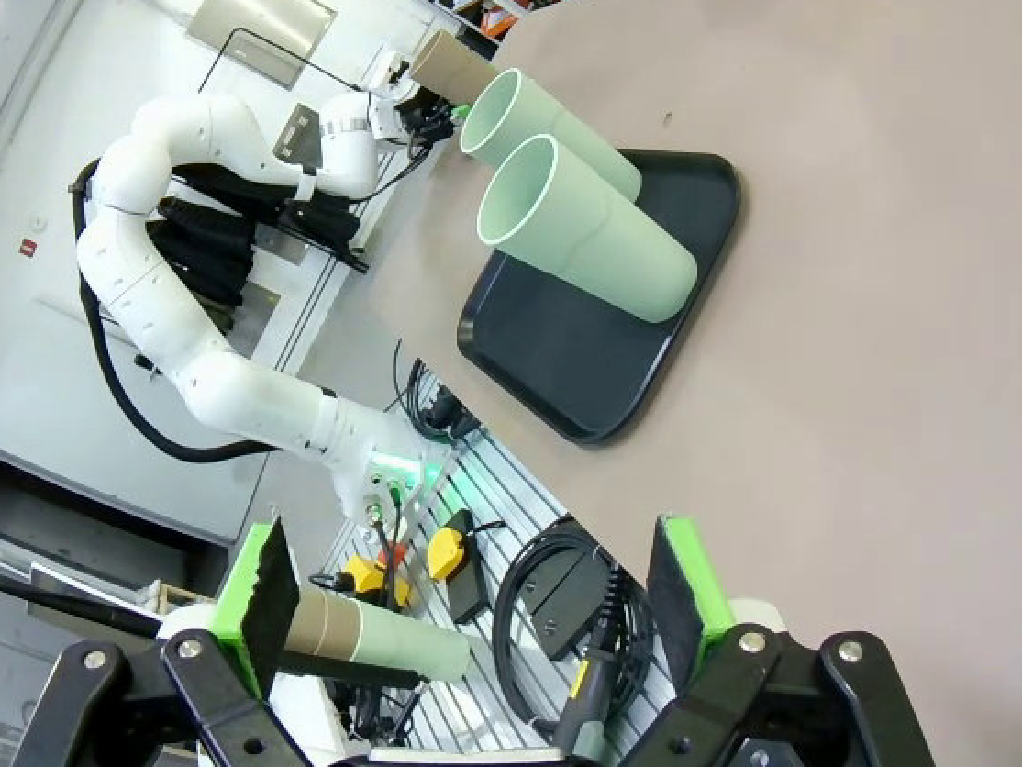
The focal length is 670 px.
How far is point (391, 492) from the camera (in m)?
0.987
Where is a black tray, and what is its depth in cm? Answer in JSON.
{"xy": [575, 356], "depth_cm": 58.7}
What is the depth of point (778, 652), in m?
0.096
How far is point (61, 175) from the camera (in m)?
3.589
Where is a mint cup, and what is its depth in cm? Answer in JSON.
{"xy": [547, 213], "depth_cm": 41.7}
